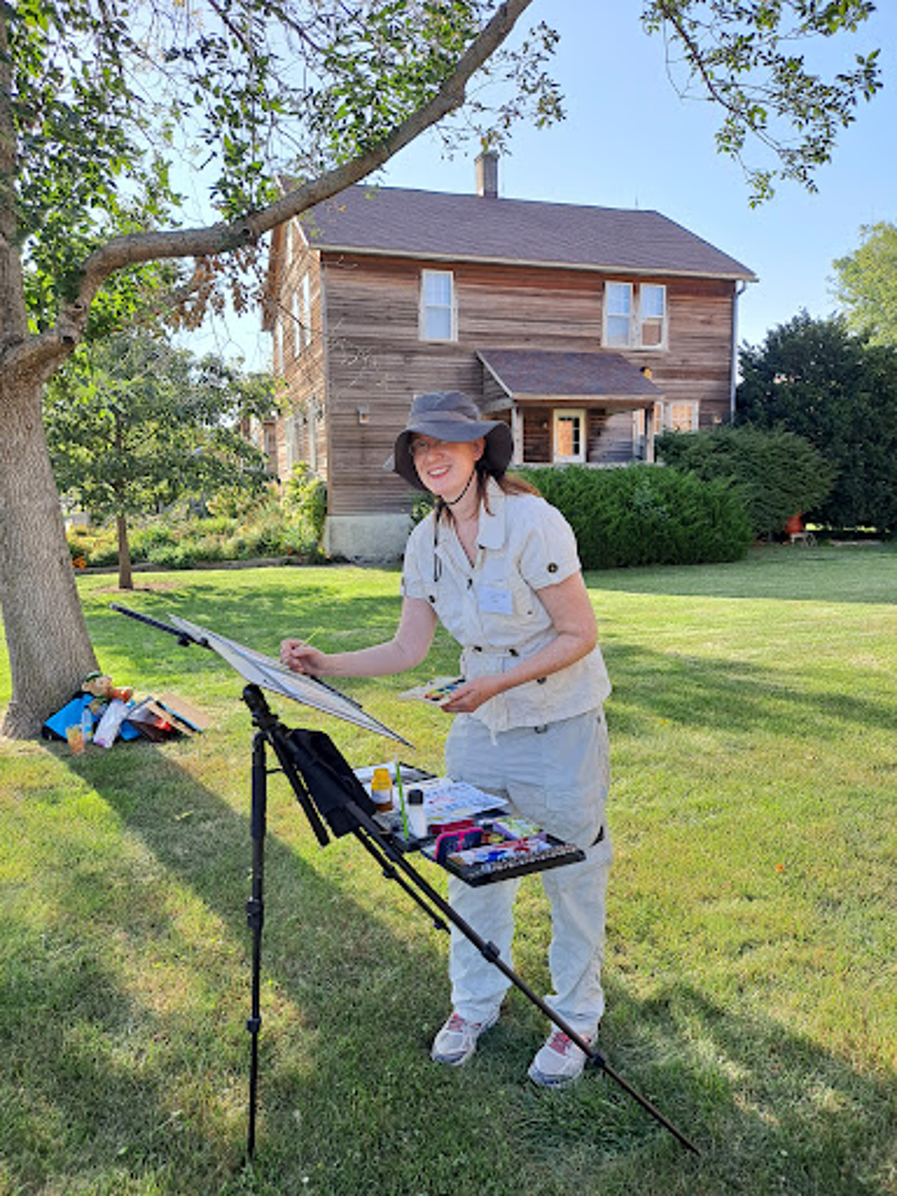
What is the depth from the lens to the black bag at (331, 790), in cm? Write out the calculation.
Opposite edges: (291, 730), (356, 832)
Physical span parallel to the image plane ≈ 30.0 cm
Apparent span = √((356 − 291)² + (832 − 730)²) = 121 px
Focal length ≈ 840 px
Depth = focal length × physical span / apparent span = 840 × 30.0 / 121 = 208.3 cm
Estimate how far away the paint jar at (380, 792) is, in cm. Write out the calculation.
Opposite edges: (380, 766), (382, 812)
Physical span parallel to the image plane ≈ 12.3 cm
Apparent span = √((382 − 380)² + (812 − 766)²) = 46 px
Depth = focal length × physical span / apparent span = 840 × 12.3 / 46 = 224.6 cm
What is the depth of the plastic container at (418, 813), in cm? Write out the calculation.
Opposite edges: (413, 787), (419, 840)
Physical span parallel to the image plane ≈ 13.3 cm
Apparent span = √((419 − 413)² + (840 − 787)²) = 53 px
Depth = focal length × physical span / apparent span = 840 × 13.3 / 53 = 210.8 cm
